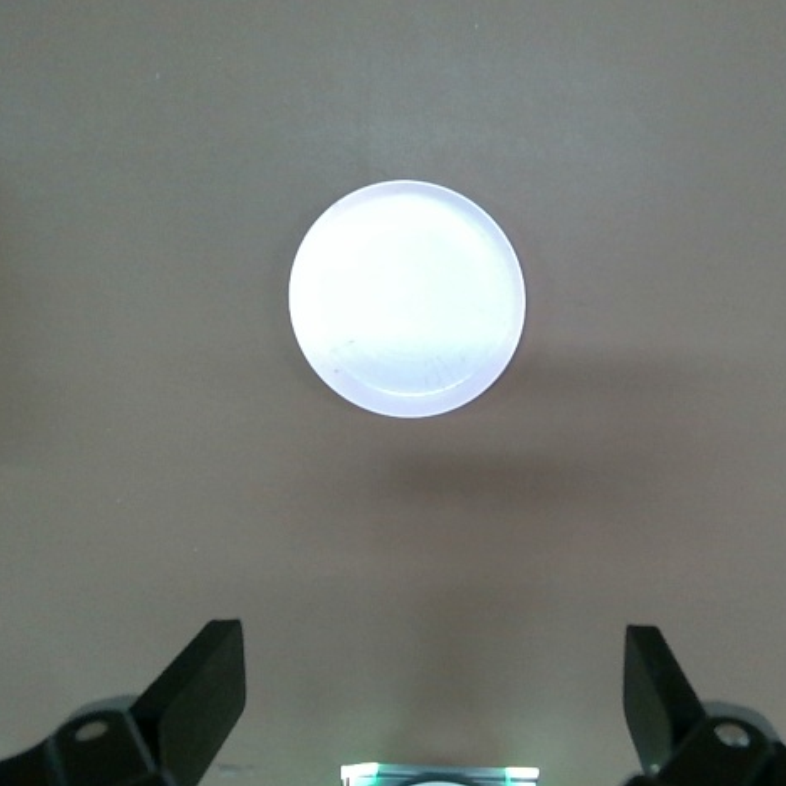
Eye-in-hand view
Side to side, the width of the white plate at (405, 288) is about 0.185 metres.
In camera coordinates, the white plate at (405, 288) has a depth of 0.518 metres.
